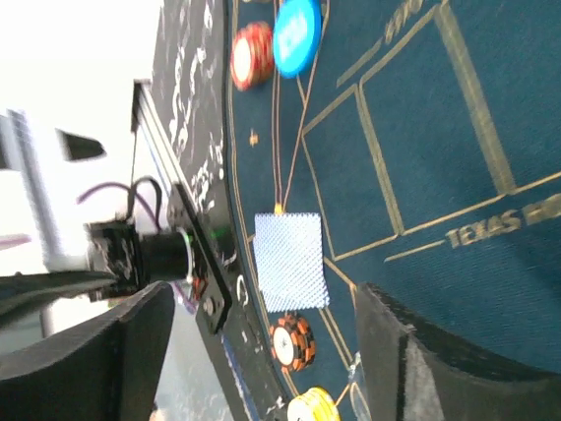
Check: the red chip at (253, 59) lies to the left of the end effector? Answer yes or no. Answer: Yes.
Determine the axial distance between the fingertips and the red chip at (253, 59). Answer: 214 mm.
